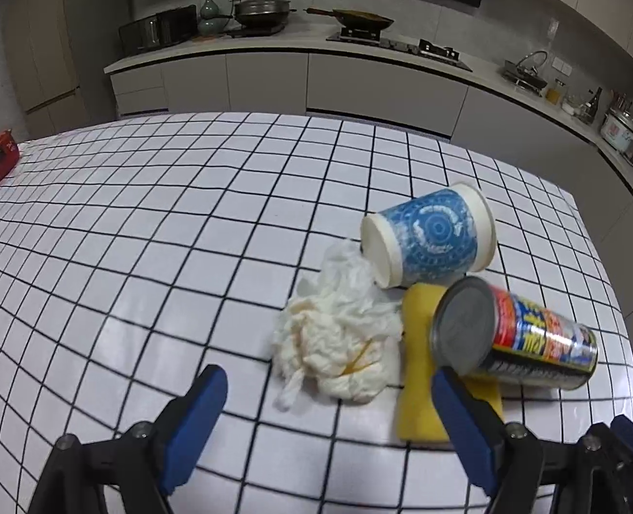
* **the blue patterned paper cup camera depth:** 18.1 cm
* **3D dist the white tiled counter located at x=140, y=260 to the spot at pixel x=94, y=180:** 19.4 cm
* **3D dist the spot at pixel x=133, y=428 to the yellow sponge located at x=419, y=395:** 14.0 cm
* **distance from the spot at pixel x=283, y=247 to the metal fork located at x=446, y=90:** no metal fork in view
